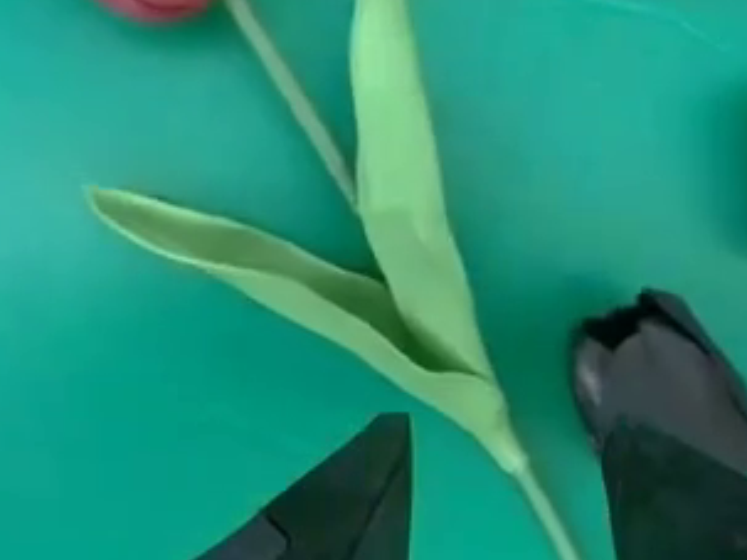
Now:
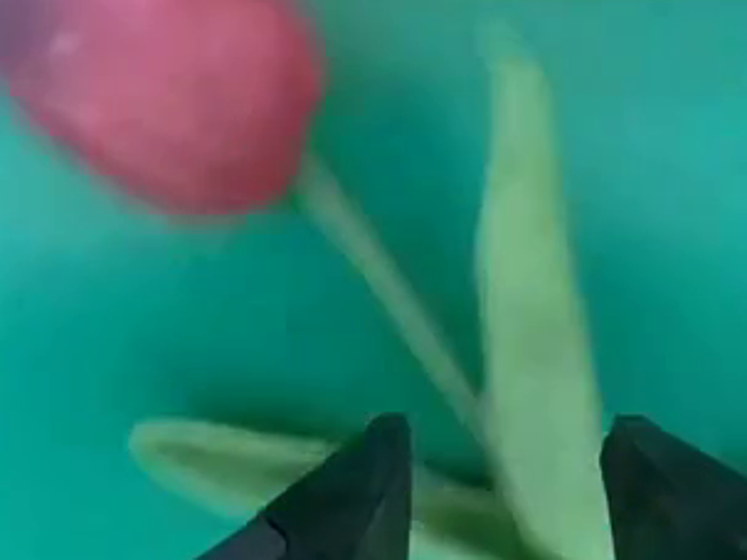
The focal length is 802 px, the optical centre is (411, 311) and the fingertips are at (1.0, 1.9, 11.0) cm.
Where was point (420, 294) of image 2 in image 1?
[312, 104]
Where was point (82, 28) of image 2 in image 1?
out of view
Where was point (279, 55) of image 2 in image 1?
out of view
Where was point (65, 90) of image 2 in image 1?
out of view
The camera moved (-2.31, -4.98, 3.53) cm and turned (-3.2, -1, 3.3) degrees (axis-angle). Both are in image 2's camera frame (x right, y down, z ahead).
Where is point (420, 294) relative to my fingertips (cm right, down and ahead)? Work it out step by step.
Match in image 1: (312, 104)
Lens distortion: small
Corrected for the turn = (312, 104) rotated by (3.2, 1, -3.3) degrees = (312, 62)
Disparity in y = 62 - 294 = -232 px
Pixels from centre = 62 - 311 = -249 px
Depth = (focal length × move down - pixels from centre × move ahead) / disparity = (802 × (-4.98) - (-249) × 3.53) / (-232) = (-3993.96 - (-878.97)) / (-232) = -3114.99 / (-232) = 13.4 cm
Right of the camera = (x - centre x) × depth / focal length = (420 - 411) × 13.4 / 802 = 0.2 cm
Down from the camera = (y - centre y) × depth / focal length = (294 - 311) × 13.4 / 802 = -0.3 cm
Offset = (right, down, depth) - fingertips = (0.2, -0.3, 13.4) - (1.0, 1.9, 11.0) = (-0.8, -2.2, 2.4) cm
Would the fingertips close on that exact spot? no
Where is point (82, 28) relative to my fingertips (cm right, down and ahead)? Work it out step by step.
Match in image 1: out of view, so can't triangulate
Depth by eye ≈ 9.0 cm
Right of the camera = (x - centre x) × depth / focal length = (82 - 411) × 9.0 / 802 = -3.7 cm
Down from the camera = (y - centre y) × depth / focal length = (28 - 311) × 9.0 / 802 = -3.2 cm
Offset = (right, down, depth) - fingertips = (-3.7, -3.2, 9.0) - (1.0, 1.9, 11.0) = (-4.7, -5.1, -2.0) cm
Would the fingertips close on that exact spot? no
